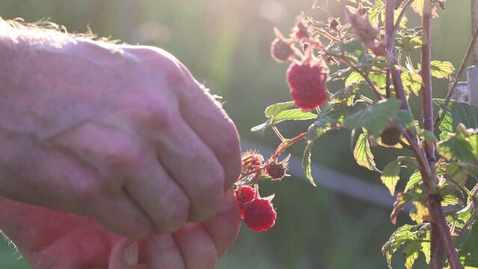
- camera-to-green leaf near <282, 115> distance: 51.1 cm
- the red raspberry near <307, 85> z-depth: 43.1 cm
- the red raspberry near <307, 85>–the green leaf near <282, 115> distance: 8.2 cm
